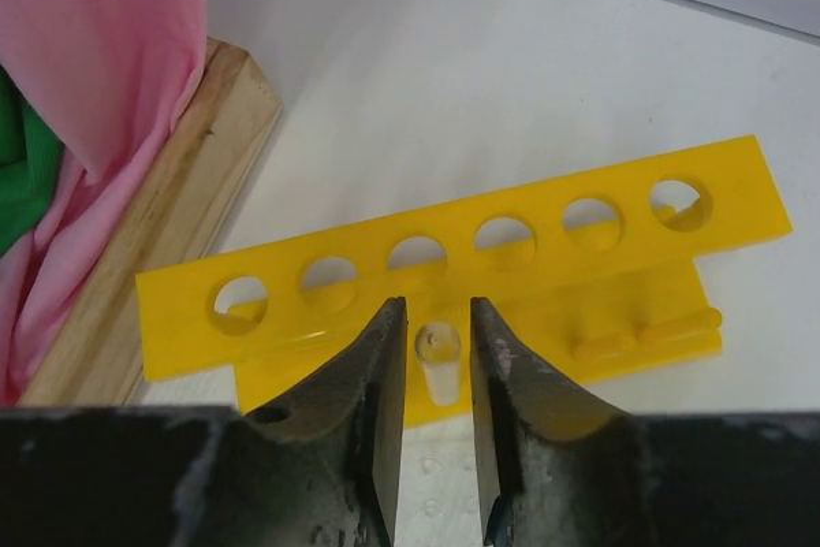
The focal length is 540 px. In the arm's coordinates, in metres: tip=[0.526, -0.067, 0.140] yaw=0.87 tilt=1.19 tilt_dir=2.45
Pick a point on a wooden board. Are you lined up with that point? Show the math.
Wooden board: at (92, 365)
Going straight down, the gripper lands at: (439, 327)
Error right in the picture ≈ -0.150 m
Error up in the picture ≈ -0.009 m
Picture right, in the arm's axes = (cos(yaw), sin(yaw)) = (cos(0.87), sin(0.87)) = (0.645, 0.764)
Picture up, in the arm's axes = (-sin(yaw), cos(yaw)) = (-0.764, 0.645)
Move = error right × picture right + error up × picture up = -0.150 × (0.645, 0.764) + (-0.009) × (-0.764, 0.645) = (-0.090, -0.120) m
Goal = tip + move = (0.526, -0.067) + (-0.090, -0.120) = (0.436, -0.187) m
Length of the move = √((-0.090)² + (-0.120)²) = 0.150 m
Lined up (within 0.02 m)? 0.150 ≥ 0.02, so no
